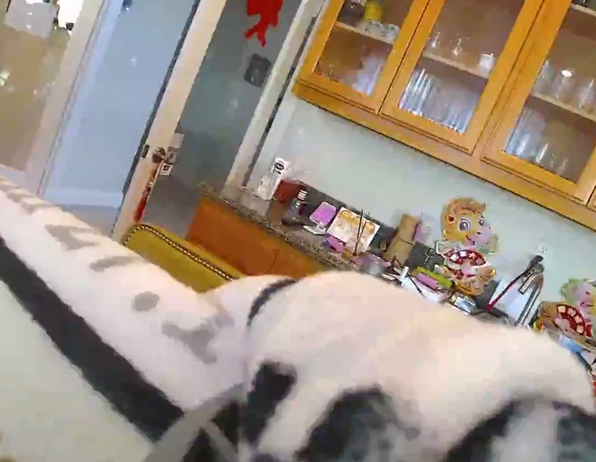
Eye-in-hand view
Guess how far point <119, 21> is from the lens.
3.46 metres
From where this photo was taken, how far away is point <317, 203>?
2.36 metres
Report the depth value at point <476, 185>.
2.26 metres
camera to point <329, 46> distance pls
2.31 metres
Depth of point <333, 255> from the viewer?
1.92 metres
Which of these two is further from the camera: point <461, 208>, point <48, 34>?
point <48, 34>
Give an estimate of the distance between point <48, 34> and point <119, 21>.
0.45 metres
